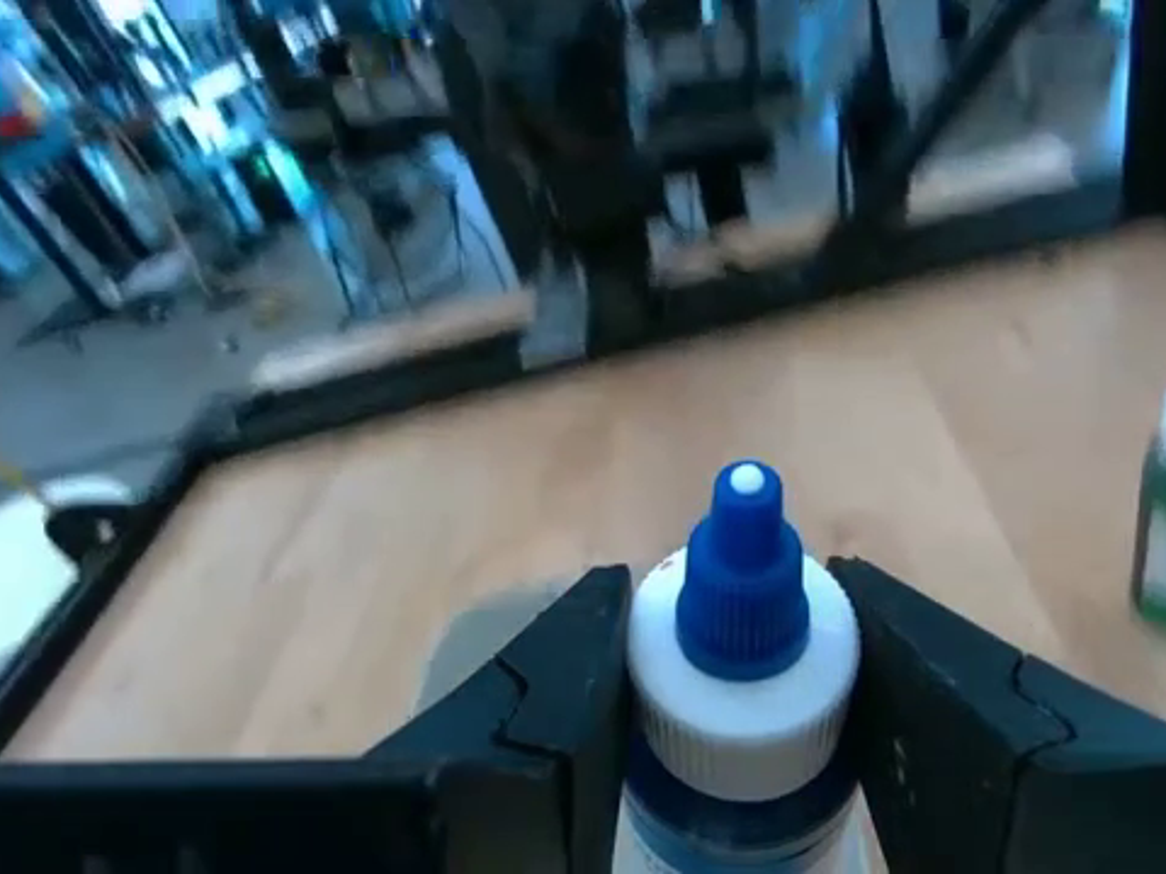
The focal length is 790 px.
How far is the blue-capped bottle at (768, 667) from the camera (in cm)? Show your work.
Actual span: about 2.4 cm
Opposite edges: (630, 667), (856, 667)
Span in the image = 856 - 630 = 226 px
Depth = focal length * actual span / span in the image = 790 * 2.4 / 226 = 8.4 cm
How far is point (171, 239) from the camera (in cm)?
394.0
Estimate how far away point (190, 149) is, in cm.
393.0
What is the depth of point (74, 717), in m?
0.441
